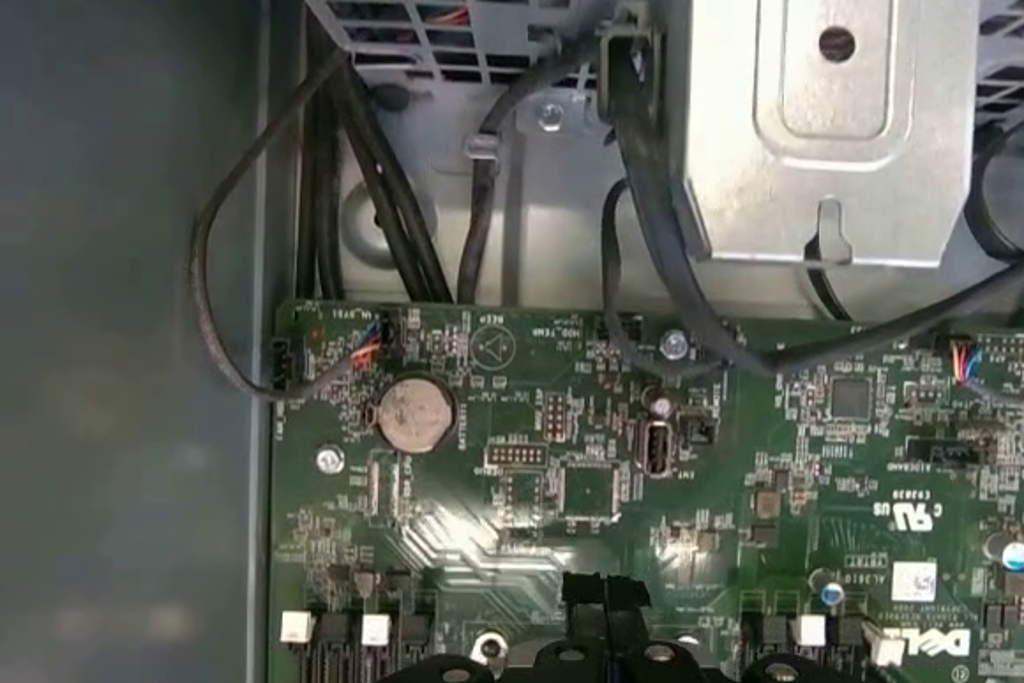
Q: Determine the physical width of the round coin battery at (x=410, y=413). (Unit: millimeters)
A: Close to 20 mm.
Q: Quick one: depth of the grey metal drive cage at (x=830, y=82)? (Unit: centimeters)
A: Looks like 11.4 cm.
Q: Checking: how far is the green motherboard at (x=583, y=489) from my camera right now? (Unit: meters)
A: The camera is 0.199 m from the green motherboard at (x=583, y=489).
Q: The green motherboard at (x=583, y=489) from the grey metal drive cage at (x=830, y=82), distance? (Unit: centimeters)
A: My estimate is 12.6 cm.
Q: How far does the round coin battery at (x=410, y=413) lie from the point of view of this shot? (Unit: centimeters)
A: The round coin battery at (x=410, y=413) sits about 18.9 cm away.
